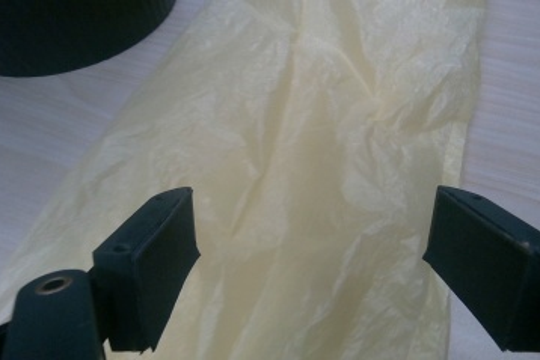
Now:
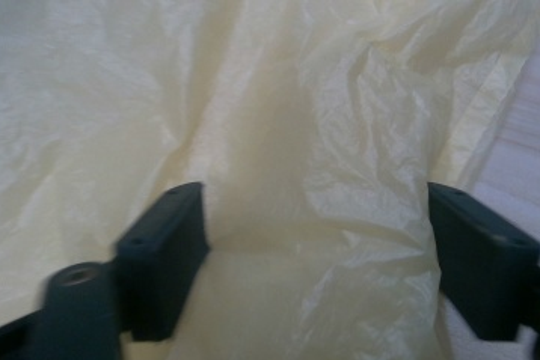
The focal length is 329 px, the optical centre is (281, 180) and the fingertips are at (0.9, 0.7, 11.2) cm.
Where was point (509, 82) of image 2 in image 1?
[462, 137]
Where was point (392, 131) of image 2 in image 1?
[390, 168]
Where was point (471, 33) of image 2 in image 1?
[434, 112]
